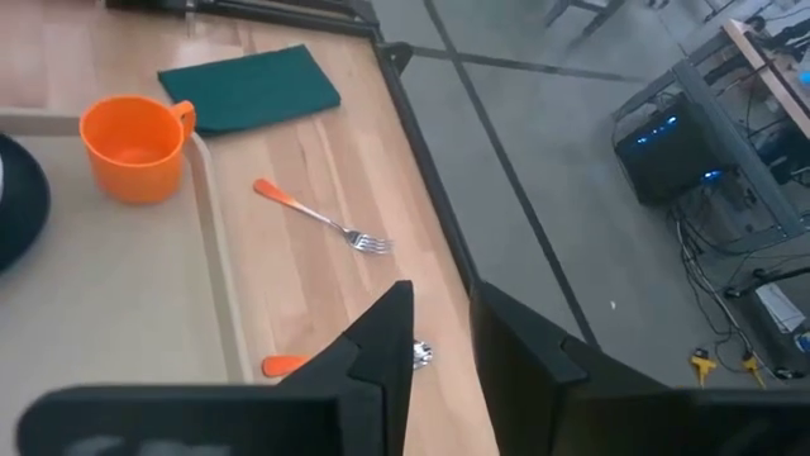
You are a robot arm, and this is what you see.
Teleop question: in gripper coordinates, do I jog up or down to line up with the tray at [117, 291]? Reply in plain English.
It's down in the gripper's frame.
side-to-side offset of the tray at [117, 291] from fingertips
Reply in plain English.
That's 30.8 cm left.
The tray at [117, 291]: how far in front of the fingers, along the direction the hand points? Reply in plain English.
Approximately 27.3 cm.
